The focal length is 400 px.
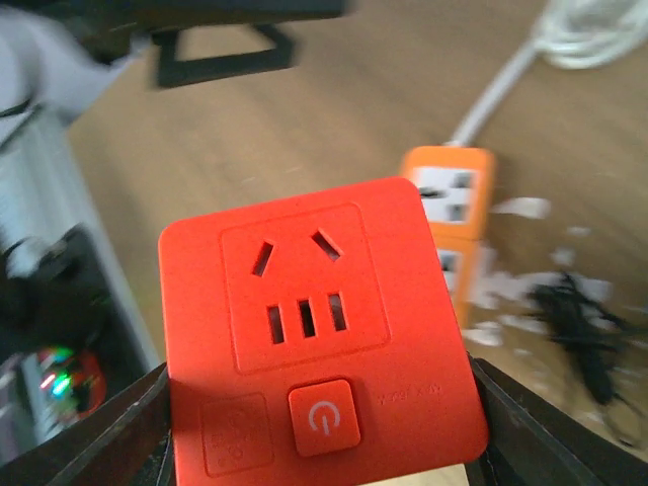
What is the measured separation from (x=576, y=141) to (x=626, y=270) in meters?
0.083

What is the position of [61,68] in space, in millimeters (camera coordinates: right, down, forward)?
(-313, -209, 464)

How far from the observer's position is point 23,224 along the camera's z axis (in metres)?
0.436

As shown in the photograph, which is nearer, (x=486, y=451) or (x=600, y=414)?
(x=486, y=451)

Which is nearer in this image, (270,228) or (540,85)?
(270,228)

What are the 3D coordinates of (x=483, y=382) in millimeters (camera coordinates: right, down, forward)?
(31, 27, 79)

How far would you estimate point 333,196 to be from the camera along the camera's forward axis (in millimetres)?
88

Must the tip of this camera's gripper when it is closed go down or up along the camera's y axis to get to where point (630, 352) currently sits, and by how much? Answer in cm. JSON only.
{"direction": "down", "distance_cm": 2.2}

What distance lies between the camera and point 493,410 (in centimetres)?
7.5

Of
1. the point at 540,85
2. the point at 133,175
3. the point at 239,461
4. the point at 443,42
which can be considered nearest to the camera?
the point at 239,461

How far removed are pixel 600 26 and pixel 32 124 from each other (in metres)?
0.590

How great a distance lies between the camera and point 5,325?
0.839 feet

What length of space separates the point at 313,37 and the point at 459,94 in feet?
0.489

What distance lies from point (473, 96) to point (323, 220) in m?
0.235

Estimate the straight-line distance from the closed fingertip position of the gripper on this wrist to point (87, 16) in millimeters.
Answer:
129

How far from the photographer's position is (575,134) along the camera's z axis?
0.788ft

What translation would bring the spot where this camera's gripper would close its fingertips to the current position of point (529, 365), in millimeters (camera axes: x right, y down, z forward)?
(110, 33, 119)

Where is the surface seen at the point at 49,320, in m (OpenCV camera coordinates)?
(-0.203, 0.056, 0.288)

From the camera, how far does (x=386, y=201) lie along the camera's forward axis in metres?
0.087

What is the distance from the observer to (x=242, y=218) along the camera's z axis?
87 millimetres

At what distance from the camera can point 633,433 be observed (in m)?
0.189

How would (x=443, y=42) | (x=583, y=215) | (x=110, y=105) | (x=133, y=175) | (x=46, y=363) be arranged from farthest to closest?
(x=110, y=105), (x=133, y=175), (x=46, y=363), (x=443, y=42), (x=583, y=215)

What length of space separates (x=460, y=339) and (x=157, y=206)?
0.342m

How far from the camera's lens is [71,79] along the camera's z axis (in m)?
0.477

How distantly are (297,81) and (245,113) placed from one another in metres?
0.054

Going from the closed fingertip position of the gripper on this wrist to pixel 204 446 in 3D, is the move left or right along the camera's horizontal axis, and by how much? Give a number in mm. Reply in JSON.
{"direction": "left", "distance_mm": 23}

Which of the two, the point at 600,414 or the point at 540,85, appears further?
the point at 540,85
